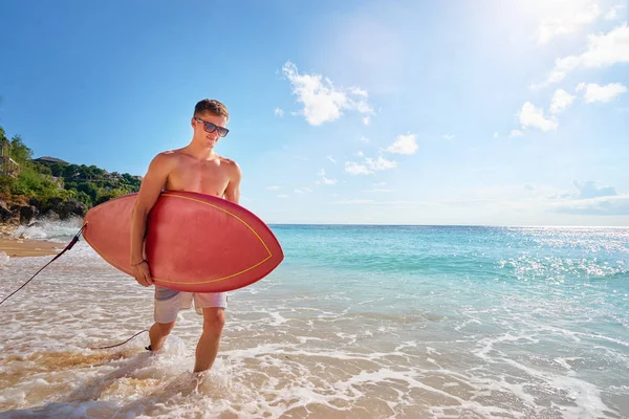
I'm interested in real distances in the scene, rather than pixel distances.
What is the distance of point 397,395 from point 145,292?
6023mm

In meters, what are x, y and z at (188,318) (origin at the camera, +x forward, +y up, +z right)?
(5.25, -1.67, -1.92)

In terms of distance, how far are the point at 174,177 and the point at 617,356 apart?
5.25 m

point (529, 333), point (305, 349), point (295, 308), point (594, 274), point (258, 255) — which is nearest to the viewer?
point (258, 255)

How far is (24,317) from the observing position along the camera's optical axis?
4785 mm

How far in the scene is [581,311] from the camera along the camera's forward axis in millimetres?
6398

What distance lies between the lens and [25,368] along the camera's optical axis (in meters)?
3.07

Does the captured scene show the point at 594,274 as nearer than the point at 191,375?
No

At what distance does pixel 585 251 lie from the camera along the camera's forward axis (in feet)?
74.8

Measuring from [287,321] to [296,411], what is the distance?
8.75 ft

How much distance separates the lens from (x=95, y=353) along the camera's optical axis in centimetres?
351

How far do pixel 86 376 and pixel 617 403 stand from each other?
14.8 ft

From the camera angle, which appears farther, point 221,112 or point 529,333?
point 529,333

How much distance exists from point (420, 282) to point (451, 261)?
6.47 meters

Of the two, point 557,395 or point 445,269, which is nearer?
point 557,395

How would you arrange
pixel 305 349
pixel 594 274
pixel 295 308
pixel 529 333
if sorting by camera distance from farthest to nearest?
pixel 594 274 → pixel 295 308 → pixel 529 333 → pixel 305 349

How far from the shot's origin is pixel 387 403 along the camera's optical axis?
2.79m

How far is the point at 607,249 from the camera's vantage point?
81.7 feet

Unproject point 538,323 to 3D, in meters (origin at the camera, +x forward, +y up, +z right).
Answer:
(5.50, -1.81, 3.57)

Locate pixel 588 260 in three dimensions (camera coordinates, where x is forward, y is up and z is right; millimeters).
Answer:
(16500, -2431, 13109)

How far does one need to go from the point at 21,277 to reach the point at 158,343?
707 cm

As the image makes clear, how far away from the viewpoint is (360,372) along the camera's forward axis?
3.41 metres

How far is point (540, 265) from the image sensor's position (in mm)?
14539
